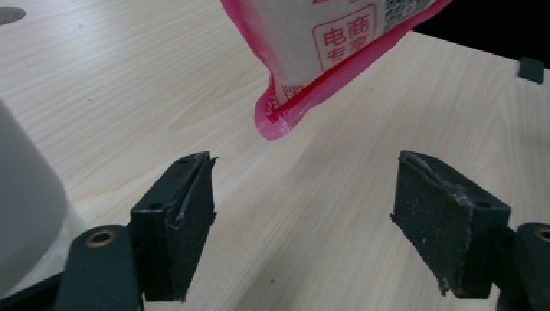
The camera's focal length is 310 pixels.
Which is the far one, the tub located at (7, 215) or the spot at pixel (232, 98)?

the spot at pixel (232, 98)

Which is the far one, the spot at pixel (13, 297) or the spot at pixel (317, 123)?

the spot at pixel (317, 123)

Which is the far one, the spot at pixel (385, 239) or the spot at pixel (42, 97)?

the spot at pixel (42, 97)

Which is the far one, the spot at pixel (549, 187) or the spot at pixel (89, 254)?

the spot at pixel (549, 187)

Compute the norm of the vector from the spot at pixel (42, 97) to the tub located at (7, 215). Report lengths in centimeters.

19.9 cm

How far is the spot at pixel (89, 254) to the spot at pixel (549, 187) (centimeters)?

24.9 cm

